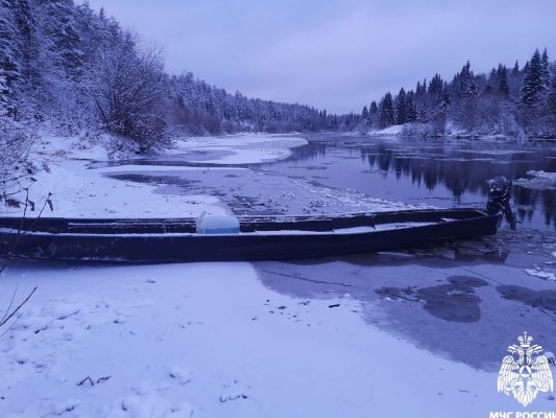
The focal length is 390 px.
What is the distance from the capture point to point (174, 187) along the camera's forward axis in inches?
595

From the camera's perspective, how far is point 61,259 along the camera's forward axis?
6119 mm

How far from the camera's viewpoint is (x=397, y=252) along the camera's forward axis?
7.93 m

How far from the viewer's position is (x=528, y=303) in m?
5.68

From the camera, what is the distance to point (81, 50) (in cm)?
4094

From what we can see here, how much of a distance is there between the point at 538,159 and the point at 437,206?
21.0 metres

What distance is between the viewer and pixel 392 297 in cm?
578

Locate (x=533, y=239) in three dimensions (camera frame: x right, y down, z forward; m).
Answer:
(5.98, 0.72, 9.22)

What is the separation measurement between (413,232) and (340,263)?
186 cm

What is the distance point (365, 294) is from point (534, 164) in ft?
81.2

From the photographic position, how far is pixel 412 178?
19.4m

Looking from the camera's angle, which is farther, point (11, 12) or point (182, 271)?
point (11, 12)

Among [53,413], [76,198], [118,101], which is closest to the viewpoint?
[53,413]

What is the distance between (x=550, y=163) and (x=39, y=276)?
29.4 m

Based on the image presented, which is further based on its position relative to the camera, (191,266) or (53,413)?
(191,266)

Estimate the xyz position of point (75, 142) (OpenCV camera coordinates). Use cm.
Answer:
(-1441, -471, 2718)

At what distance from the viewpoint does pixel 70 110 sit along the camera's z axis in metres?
32.2

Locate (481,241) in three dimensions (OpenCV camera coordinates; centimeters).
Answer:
(457, 74, 883)

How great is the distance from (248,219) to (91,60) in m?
35.5

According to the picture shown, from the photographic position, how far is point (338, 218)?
851 cm

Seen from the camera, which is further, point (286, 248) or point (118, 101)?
point (118, 101)

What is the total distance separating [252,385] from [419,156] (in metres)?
30.9

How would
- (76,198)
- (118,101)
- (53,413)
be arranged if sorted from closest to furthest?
1. (53,413)
2. (76,198)
3. (118,101)
